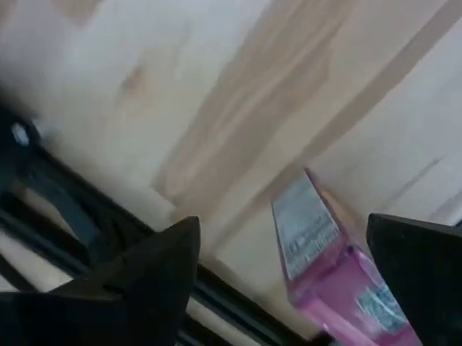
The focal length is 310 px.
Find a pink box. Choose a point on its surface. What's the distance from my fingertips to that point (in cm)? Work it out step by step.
Where the fingertips would meet: pixel (282, 230), depth: about 11.0 cm
Pink box: pixel (340, 293), depth: about 14.4 cm
Ahead = object depth - fingertip depth = 14.4 - 11.0 = 3.4 cm
Right of the fingertips: about 3.0 cm
Down from the fingertips: about 3.6 cm
Total distance = sqrt(ahead^2 + right^2 + down^2) = sqrt(3.4^2 + 3.0^2 + 3.6^2) = 5.8 cm
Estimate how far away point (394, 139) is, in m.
0.248
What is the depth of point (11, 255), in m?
0.269
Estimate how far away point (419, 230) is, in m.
0.083
